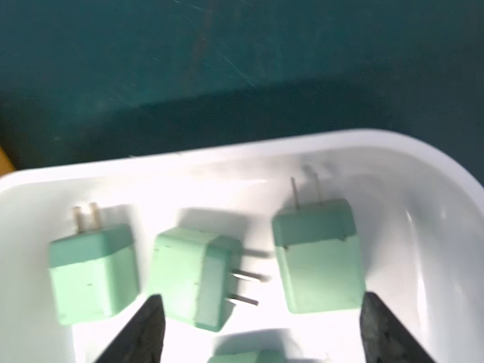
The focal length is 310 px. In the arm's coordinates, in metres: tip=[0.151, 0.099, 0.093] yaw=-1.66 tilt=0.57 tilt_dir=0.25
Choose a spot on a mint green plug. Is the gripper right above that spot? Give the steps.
Mint green plug: at (315, 230)
Spot straight below the gripper: (282, 262)
Offset right in the picture ≈ 0.017 m
Offset up in the picture ≈ 0.015 m
Picture right, in the arm's axes = (cos(yaw), sin(yaw)) = (cos(-1.66), sin(-1.66)) = (-0.089, -0.996)
Picture up, in the arm's axes = (-sin(yaw), cos(yaw)) = (0.996, -0.089)
Move = offset right · picture right + offset up · picture up = 0.017 · (-0.089, -0.996) + 0.015 · (0.996, -0.089) = (0.013, -0.018) m
New position = tip + move = (0.151, 0.099) + (0.013, -0.018) = (0.164, 0.081) m
Distance to move = √(0.013² + (-0.018)²) = 0.022 m
Lined up (within 0.02 m)? 0.022 ≥ 0.02, so no
